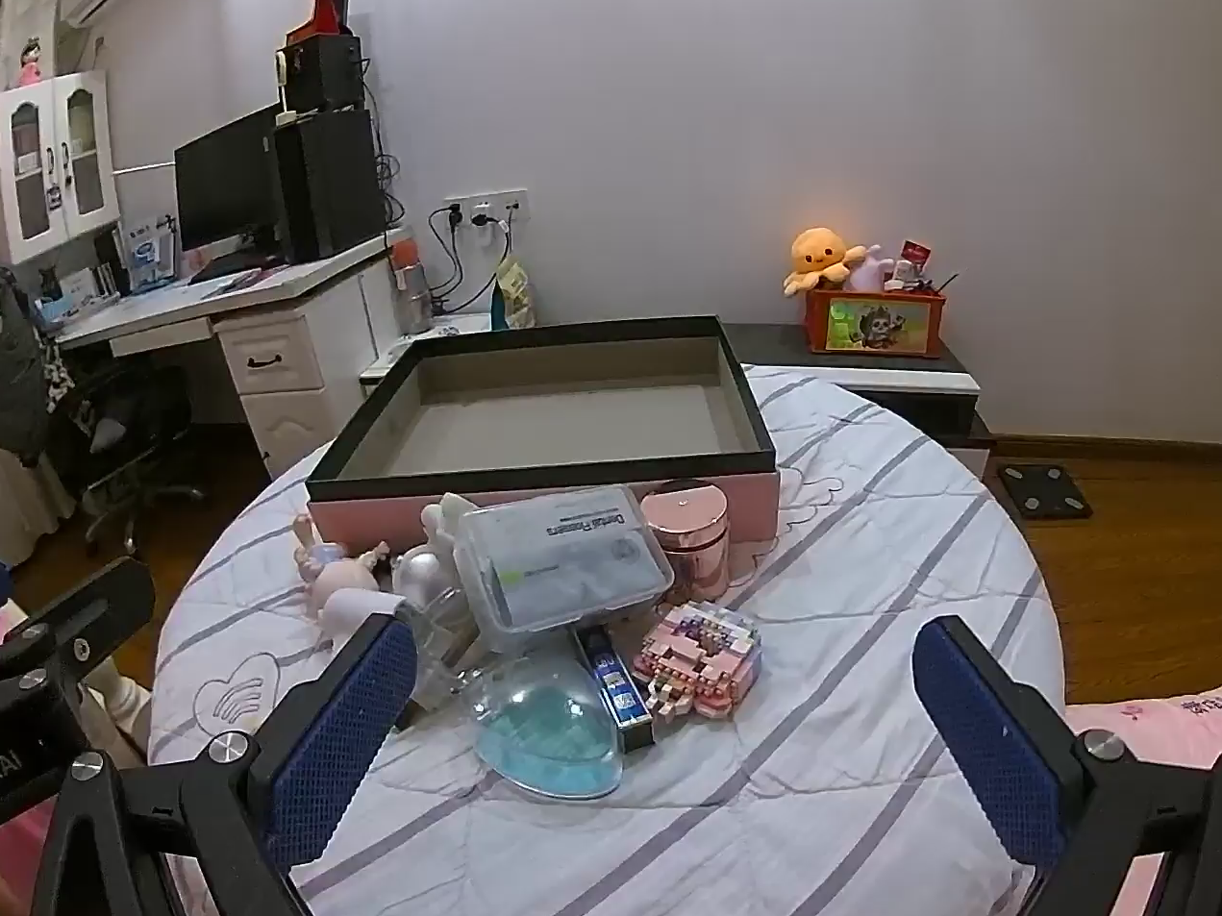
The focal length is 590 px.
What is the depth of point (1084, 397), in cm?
154.6
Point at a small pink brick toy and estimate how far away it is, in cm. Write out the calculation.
Pixel: (697, 659)
Edge pixels: (635, 660), (759, 660)
Apparent size = 759 − 635 = 124 px
Real size ≈ 5.6 cm
Depth = focal length × real size / apparent size = 590 × 5.6 / 124 = 26.6 cm
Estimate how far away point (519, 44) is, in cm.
123.5
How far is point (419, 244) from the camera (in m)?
1.524
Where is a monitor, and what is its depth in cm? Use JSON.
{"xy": [227, 195], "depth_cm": 131.0}
